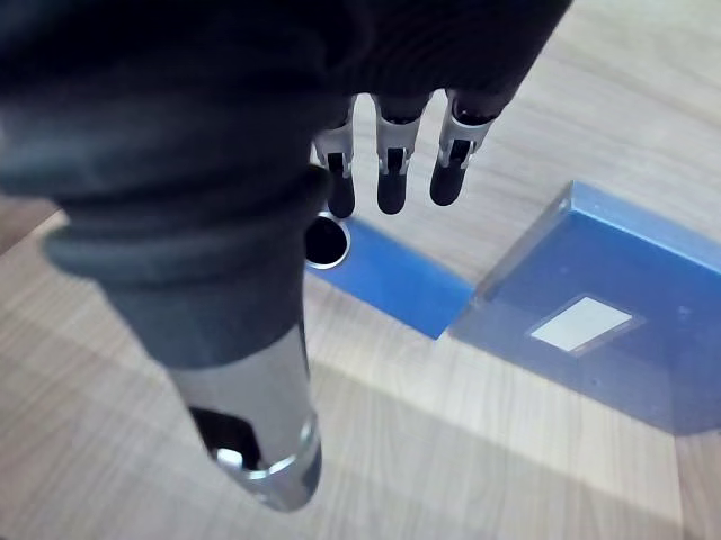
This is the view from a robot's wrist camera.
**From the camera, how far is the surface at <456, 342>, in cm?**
44.4 centimeters

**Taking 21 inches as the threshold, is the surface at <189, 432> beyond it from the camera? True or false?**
false

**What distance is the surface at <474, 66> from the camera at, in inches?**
2.5 inches

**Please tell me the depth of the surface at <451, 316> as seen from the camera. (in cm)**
17.8 centimeters

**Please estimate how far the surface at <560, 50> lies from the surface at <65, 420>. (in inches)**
19.3 inches

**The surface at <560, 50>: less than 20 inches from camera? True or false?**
true

